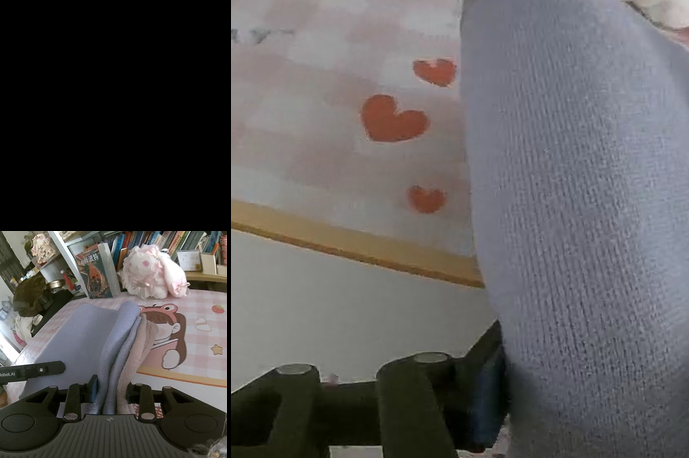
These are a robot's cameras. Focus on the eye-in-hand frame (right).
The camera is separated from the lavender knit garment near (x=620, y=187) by 13.2 cm.
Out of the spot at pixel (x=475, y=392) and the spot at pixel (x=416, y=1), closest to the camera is the spot at pixel (x=475, y=392).
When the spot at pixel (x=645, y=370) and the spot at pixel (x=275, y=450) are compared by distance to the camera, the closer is the spot at pixel (x=275, y=450).
